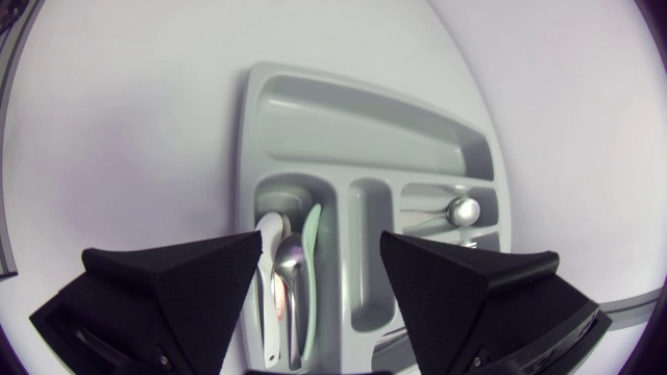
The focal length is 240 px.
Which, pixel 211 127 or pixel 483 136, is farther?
pixel 483 136

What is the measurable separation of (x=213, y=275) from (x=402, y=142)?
26.0 cm

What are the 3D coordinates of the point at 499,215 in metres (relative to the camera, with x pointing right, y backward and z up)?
(0.266, -0.283, -0.060)

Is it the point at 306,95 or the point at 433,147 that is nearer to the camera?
the point at 306,95

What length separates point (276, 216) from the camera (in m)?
0.168

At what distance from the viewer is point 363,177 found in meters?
0.180

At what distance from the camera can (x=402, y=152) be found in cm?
27.2

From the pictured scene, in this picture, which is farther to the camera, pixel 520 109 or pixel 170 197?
pixel 520 109

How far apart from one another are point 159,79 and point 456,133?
0.360 meters

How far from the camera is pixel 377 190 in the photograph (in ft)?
0.637

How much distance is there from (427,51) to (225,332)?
500 millimetres

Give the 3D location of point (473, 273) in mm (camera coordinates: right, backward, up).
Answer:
(37, -46, -24)

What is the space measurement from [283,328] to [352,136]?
7.48 inches

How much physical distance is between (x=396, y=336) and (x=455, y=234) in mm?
149

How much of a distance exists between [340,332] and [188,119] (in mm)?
202

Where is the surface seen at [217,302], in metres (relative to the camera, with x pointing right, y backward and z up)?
(-0.036, -0.065, -0.043)

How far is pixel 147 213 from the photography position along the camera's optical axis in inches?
5.29

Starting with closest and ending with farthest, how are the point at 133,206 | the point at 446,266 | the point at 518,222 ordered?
the point at 446,266 < the point at 133,206 < the point at 518,222

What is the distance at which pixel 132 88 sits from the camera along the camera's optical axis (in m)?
0.139

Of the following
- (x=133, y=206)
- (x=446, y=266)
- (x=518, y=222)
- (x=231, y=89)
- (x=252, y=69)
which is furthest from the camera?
(x=518, y=222)

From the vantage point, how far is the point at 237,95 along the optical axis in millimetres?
186

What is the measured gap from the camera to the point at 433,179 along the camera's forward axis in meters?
0.214

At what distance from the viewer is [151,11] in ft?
0.494
